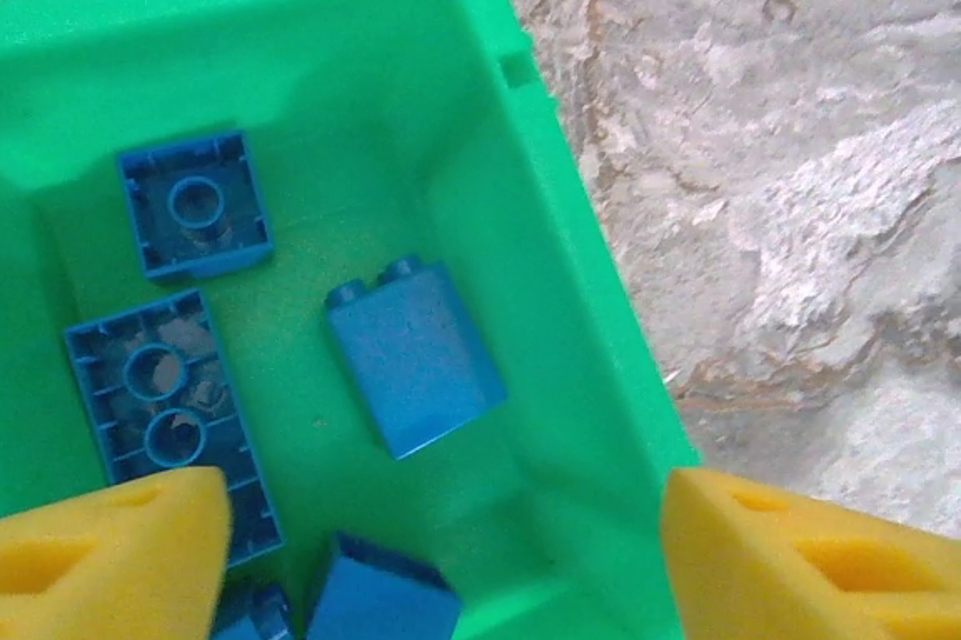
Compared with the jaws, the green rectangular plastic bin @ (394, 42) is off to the left.
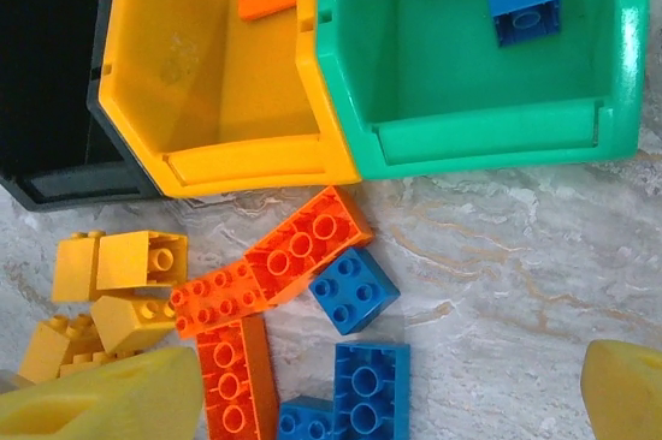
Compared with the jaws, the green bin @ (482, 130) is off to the right.
